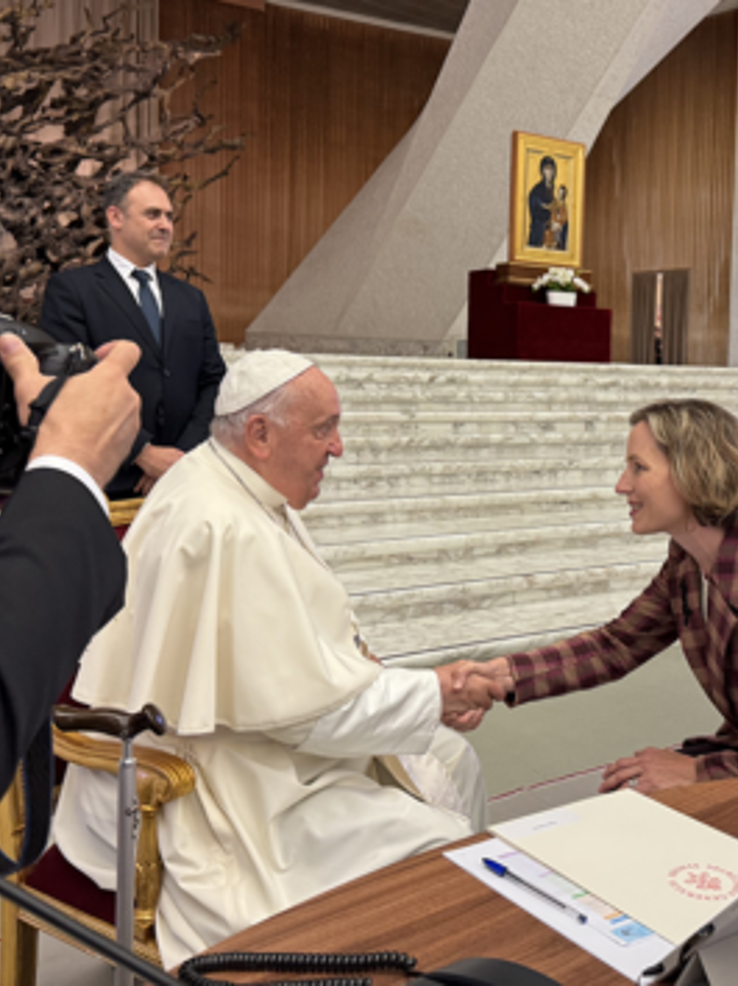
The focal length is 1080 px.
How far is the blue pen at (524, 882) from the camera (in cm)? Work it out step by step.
Opposite edges: (482, 859), (587, 918)
True span across the line of sight ≈ 12.7 cm
Apparent span = √((587 - 482)² + (918 - 859)²) = 120 px
Distance from the camera = focal length × true span / apparent span = 1080 × 12.7 / 120 = 114.3 cm
